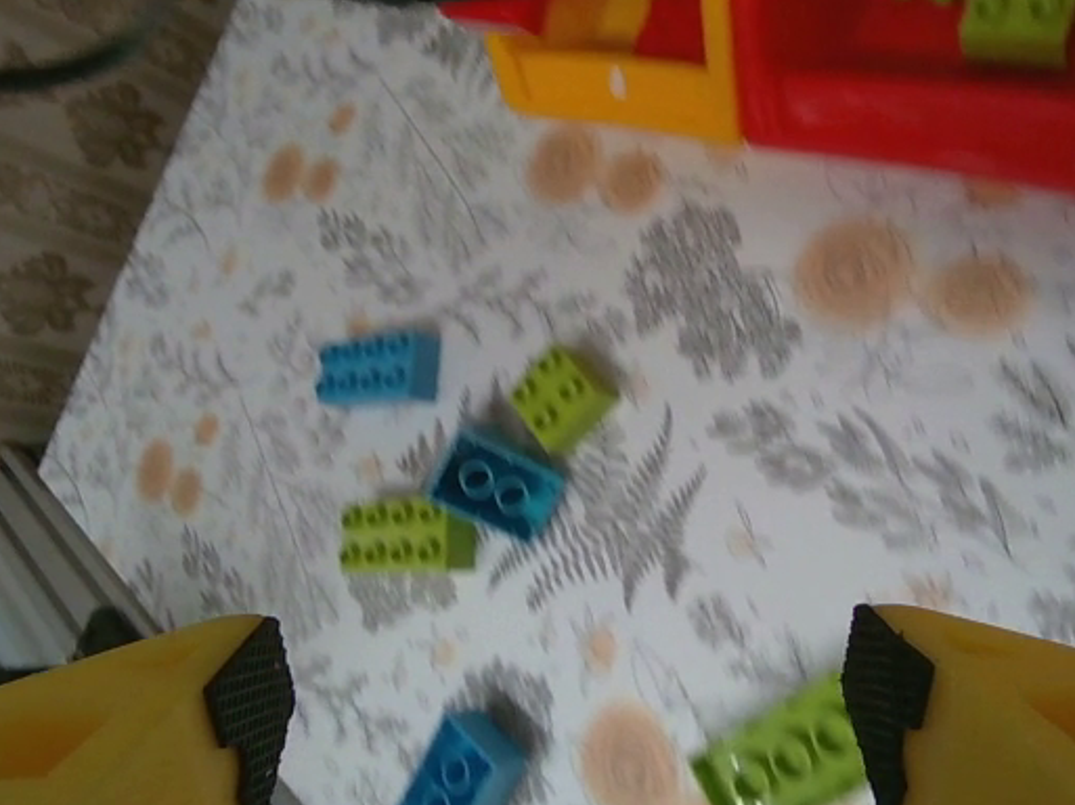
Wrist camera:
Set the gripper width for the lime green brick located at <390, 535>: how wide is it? 0.030 m
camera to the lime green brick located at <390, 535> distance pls 0.359 m
